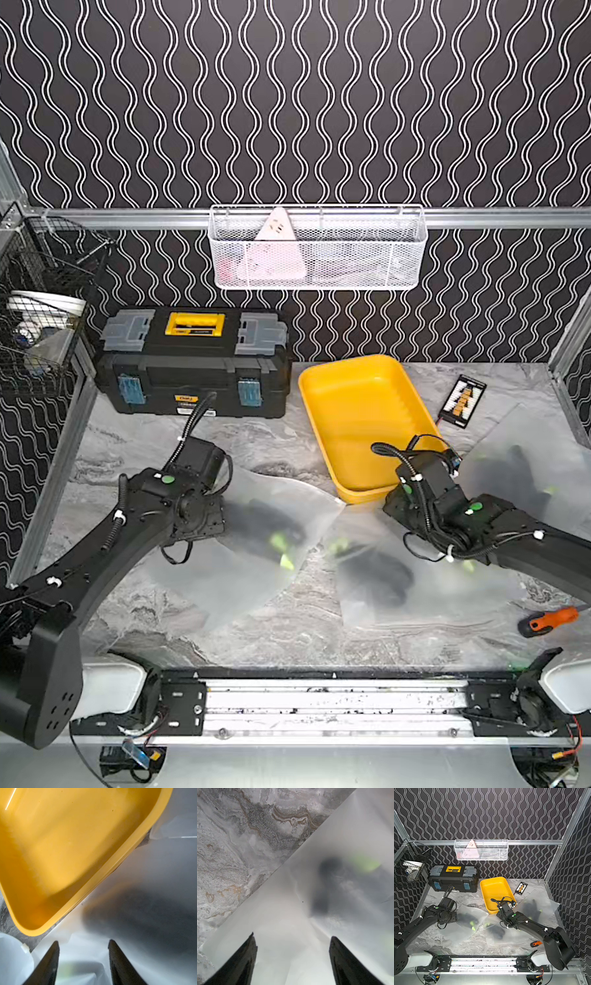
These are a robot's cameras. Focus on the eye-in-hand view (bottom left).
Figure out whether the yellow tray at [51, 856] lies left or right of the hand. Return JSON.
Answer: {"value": "left"}
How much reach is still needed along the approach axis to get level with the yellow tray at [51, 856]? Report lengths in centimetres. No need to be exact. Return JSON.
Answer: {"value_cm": 16}
